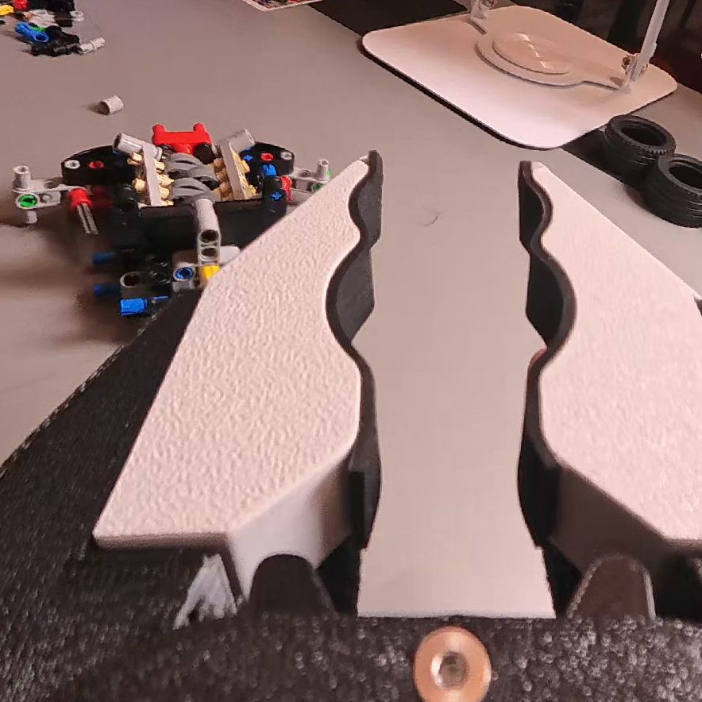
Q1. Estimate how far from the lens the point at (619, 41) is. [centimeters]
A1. 174.3cm

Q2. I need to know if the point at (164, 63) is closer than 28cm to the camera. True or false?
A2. False

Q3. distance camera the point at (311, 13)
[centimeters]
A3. 44.1cm

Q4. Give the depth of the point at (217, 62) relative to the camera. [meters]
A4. 0.375m

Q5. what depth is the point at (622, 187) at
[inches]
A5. 13.5in

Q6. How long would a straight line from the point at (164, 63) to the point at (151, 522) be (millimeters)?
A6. 356mm

